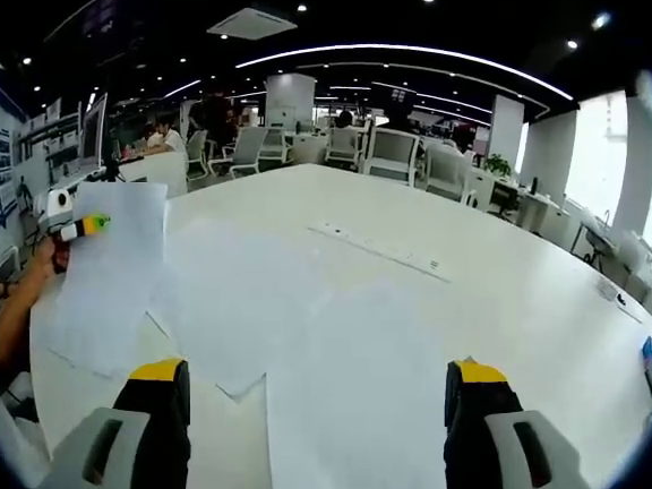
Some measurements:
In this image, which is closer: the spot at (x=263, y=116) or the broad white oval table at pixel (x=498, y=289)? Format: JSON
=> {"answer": "broad white oval table at pixel (x=498, y=289)"}
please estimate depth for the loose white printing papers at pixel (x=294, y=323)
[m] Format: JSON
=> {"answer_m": 0.259}
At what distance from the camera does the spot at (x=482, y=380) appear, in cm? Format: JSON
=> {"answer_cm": 6.9}
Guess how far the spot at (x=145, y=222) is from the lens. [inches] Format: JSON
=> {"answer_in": 10.3}
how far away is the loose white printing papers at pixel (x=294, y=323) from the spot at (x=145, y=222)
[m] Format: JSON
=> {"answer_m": 0.248}
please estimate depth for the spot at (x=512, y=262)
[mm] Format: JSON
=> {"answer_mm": 443}
